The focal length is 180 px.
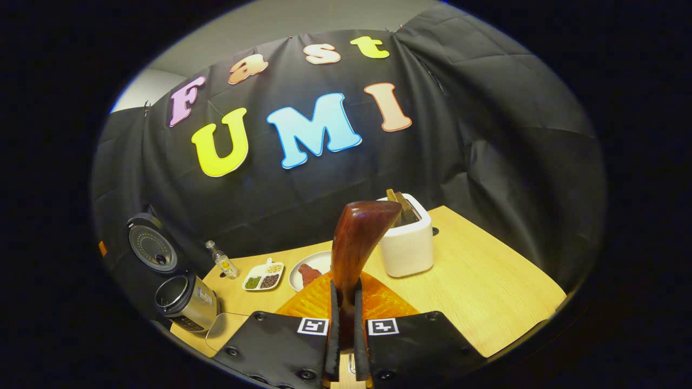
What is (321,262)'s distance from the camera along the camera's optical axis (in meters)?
0.549

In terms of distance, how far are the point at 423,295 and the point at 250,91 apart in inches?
39.62

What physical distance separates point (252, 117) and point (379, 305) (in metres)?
0.799

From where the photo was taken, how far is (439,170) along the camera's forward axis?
77.0 cm

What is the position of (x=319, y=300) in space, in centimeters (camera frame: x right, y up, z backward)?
(-1.7, -7.1, -8.9)

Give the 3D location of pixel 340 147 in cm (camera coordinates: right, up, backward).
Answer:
(-3.1, 23.8, -68.9)

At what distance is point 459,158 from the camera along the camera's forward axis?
2.422 feet

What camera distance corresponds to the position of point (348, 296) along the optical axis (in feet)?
0.327

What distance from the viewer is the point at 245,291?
0.463 meters

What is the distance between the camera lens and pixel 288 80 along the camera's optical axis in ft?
1.848

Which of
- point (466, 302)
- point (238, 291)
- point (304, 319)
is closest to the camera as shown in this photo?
point (304, 319)

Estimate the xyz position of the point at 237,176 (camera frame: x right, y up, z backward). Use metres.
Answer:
(-0.488, 0.107, -0.653)

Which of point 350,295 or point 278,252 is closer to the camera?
point 350,295

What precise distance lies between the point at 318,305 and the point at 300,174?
2.229ft

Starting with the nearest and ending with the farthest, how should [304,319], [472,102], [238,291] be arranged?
[304,319] < [238,291] < [472,102]

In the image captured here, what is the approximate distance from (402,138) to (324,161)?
37.2cm

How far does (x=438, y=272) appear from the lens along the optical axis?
0.362m

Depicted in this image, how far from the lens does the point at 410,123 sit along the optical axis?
69.9cm

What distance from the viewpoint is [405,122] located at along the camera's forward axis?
0.696 meters

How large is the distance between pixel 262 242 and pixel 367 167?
0.646 metres

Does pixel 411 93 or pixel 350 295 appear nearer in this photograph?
pixel 350 295

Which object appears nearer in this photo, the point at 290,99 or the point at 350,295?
the point at 350,295

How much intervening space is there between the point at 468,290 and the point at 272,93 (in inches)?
39.21
